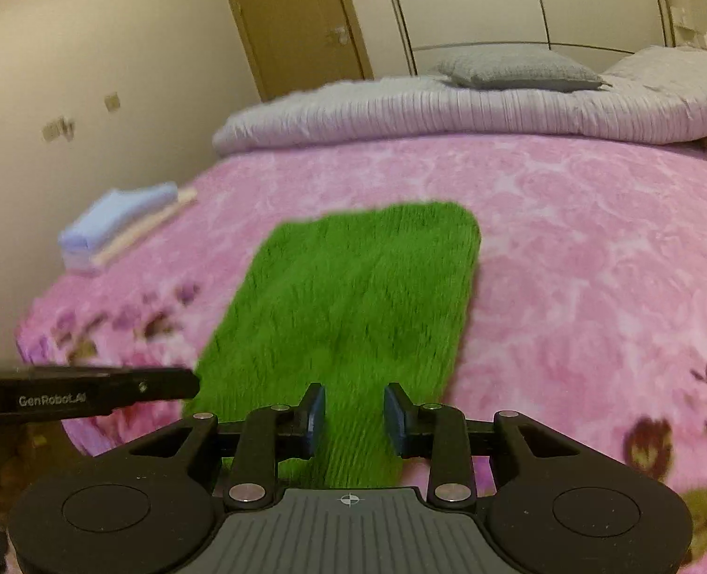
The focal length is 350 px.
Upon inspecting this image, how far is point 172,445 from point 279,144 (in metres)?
1.064

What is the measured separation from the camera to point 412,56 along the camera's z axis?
5.246 feet

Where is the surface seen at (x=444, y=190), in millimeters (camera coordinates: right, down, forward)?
(141, -150, 517)

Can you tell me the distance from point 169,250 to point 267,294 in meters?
0.386

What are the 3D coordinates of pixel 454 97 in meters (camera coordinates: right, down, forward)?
(0.241, -0.455, 0.723)

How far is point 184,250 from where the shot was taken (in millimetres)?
542

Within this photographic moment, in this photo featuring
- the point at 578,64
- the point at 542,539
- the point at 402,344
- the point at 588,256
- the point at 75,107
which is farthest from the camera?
the point at 75,107

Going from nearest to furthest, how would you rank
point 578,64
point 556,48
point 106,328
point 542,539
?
point 542,539 < point 106,328 < point 578,64 < point 556,48

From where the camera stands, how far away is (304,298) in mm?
267

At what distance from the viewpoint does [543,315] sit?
0.855ft

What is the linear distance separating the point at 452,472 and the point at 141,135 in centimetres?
200.3

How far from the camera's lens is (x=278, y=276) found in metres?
0.306

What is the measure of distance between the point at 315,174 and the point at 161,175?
4.528ft

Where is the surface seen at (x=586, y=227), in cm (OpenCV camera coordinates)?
(28.6, -7.6, 35.6)

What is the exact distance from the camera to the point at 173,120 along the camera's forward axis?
163.7 cm

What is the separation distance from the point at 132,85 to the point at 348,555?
207.6cm

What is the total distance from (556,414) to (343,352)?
0.488 ft

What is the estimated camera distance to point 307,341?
0.240 m

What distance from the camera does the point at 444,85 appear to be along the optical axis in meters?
0.840

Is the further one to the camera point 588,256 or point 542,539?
point 588,256

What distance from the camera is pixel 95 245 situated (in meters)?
0.557

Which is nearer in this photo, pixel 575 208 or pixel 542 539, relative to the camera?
pixel 542 539

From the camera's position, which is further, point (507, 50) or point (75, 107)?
point (75, 107)
